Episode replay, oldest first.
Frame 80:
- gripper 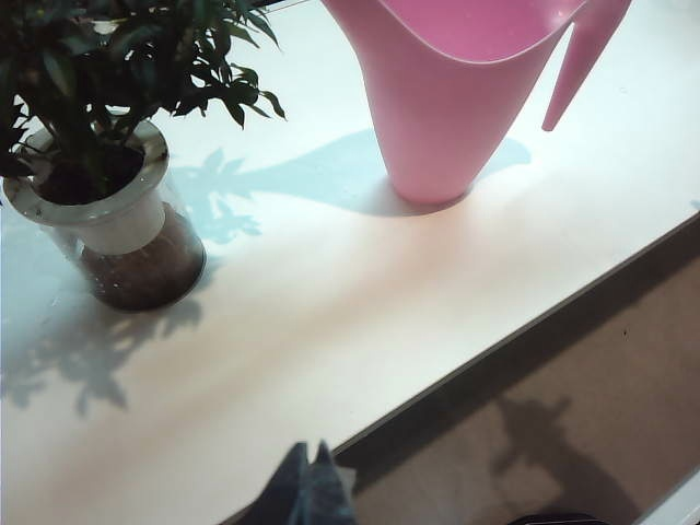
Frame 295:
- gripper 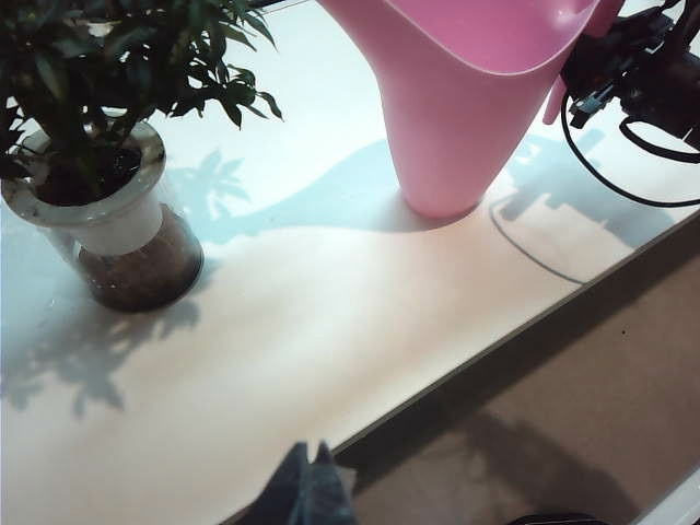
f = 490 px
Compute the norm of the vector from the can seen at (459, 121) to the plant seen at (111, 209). 25.7 centimetres
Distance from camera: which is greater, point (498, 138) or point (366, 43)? Point (498, 138)
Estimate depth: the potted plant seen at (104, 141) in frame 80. 35.7 centimetres
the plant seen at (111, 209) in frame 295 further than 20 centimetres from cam Yes
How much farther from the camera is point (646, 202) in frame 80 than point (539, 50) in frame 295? 11.7 centimetres
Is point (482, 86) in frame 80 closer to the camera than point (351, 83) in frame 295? Yes
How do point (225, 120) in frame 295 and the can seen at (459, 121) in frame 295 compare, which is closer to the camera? The can seen at (459, 121) in frame 295
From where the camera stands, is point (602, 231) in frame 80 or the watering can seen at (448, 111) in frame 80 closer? The watering can seen at (448, 111) in frame 80
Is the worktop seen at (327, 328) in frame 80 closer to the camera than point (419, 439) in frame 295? Yes
